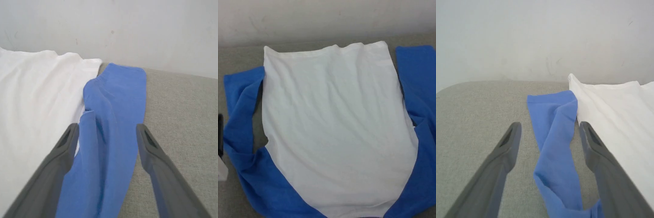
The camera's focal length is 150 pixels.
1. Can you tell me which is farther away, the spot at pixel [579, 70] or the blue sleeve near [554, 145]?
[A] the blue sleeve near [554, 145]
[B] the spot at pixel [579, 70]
B
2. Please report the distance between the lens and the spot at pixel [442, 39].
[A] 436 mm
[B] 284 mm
A
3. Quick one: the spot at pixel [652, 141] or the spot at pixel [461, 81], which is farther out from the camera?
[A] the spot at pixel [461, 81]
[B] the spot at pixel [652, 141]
A
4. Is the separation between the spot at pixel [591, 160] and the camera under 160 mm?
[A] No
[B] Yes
B
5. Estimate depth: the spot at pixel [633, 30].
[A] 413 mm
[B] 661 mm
A
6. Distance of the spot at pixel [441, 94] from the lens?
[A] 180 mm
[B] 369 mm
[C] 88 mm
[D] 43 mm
B
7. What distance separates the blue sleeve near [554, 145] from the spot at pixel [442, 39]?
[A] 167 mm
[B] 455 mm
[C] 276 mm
B
